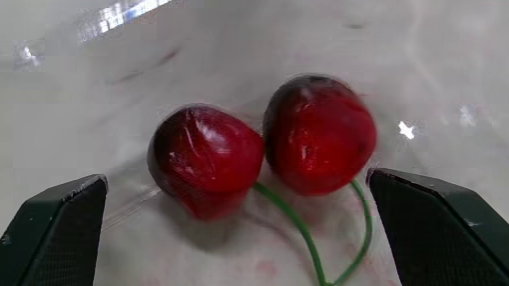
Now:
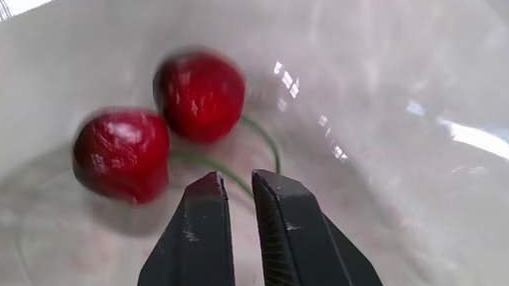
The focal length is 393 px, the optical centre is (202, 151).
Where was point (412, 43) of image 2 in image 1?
out of view
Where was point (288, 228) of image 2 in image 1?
on the gripper
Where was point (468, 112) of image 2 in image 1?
out of view
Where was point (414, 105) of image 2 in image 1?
out of view
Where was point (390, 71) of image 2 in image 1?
out of view
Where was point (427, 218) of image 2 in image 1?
out of view
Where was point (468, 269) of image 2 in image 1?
out of view
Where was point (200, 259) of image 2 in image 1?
on the gripper
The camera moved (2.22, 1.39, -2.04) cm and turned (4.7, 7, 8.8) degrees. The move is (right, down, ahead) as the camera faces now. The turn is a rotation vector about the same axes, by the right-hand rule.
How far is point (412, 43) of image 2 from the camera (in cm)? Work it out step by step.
In image 1: out of view, so can't triangulate
Depth ≈ 17.1 cm
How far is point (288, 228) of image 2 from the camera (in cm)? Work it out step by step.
In image 1: it moves with the camera, so can't triangulate
Depth ≈ 6.9 cm
